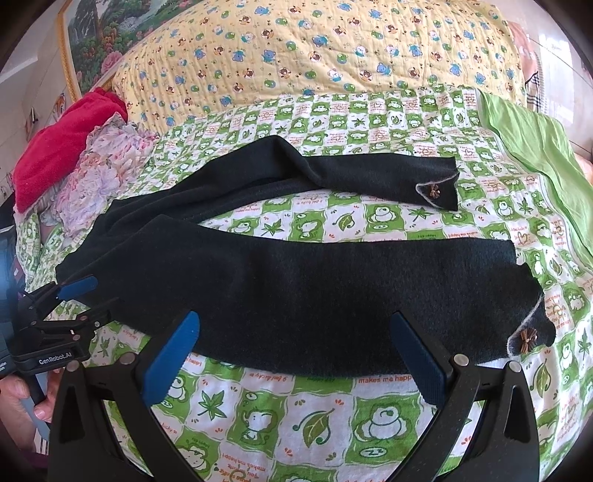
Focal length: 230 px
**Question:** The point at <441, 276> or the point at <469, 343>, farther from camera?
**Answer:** The point at <441, 276>.

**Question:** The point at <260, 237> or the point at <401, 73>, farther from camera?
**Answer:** The point at <401, 73>.

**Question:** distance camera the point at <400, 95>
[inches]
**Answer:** 15.1 in.

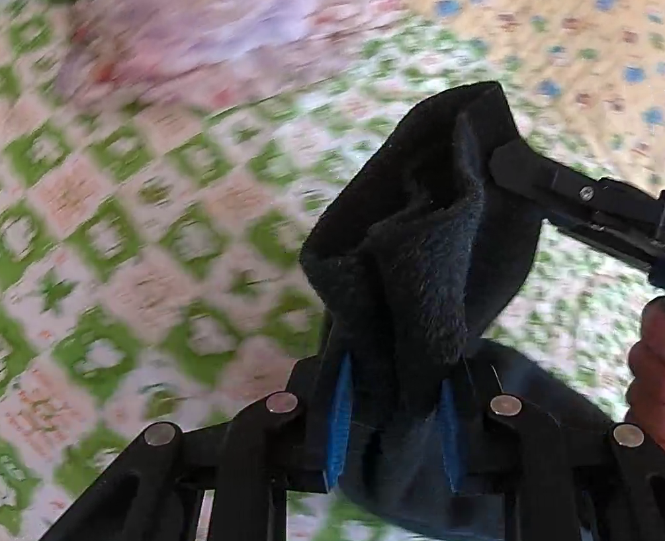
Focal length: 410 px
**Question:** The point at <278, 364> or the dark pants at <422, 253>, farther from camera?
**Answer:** The point at <278, 364>.

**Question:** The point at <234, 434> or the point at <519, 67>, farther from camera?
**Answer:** The point at <519, 67>.

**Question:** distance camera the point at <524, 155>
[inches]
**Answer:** 5.4 in.

